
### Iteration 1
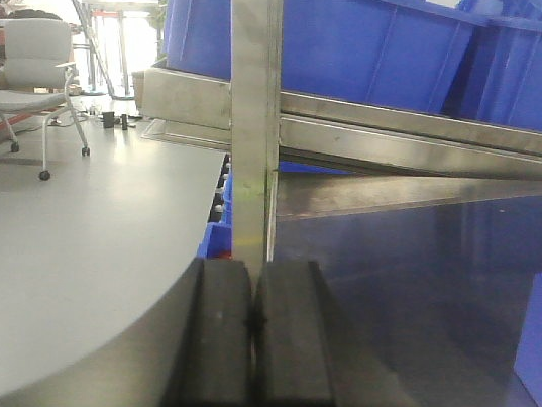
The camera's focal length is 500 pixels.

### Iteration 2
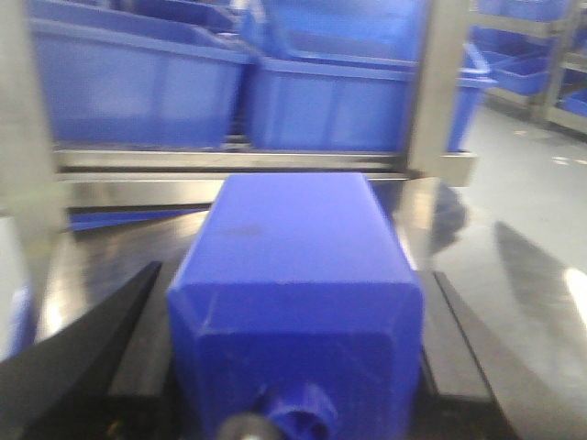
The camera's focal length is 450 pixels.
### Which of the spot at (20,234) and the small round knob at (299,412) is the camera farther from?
spot at (20,234)

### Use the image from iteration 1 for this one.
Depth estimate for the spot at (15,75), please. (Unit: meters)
2.660

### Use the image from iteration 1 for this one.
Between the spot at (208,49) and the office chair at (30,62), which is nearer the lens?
spot at (208,49)

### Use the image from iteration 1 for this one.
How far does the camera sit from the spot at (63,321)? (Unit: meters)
1.470

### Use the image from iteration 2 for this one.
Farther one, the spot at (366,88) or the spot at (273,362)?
spot at (366,88)

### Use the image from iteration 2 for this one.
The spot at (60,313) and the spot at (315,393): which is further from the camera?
spot at (60,313)

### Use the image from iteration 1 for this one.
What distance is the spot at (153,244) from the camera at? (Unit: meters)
1.914

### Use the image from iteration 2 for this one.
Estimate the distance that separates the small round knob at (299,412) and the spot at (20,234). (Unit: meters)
0.623

